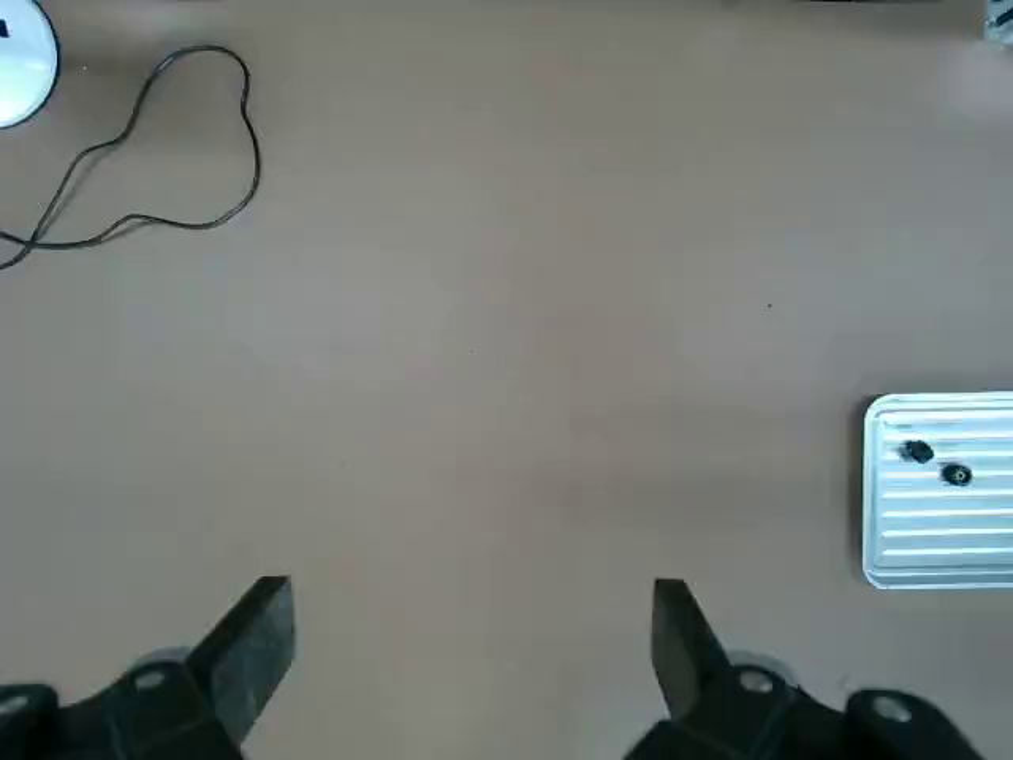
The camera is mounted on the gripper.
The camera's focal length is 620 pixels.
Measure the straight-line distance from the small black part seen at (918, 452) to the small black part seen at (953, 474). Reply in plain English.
The small black part seen at (918, 452) and the small black part seen at (953, 474) are 1.8 inches apart.

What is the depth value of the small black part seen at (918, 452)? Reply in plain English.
The z-distance from the camera to the small black part seen at (918, 452) is 24.0 inches.

